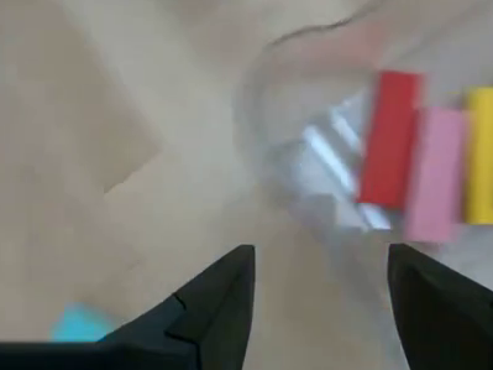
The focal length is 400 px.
Prompt: When the yellow bar located at (492, 151) is pulled away from the red bar located at (392, 136), which side of the yellow bar located at (492, 151) goes last, left or right?
Response: left

Prompt: If this image had been mistakenly mirrored left-to-right, on which side of the red bar located at (392, 136) would the yellow bar located at (492, 151) appear, left or right?
Response: left

Prompt: If you stood beside the camera facing the same way as the lens, which side is the pink bar located at (439, 175) on, right or left?
Response: right

Prompt: For the pink bar located at (439, 175) to switch to the other side of the gripper, must it move left or right in the camera's view?
Response: left

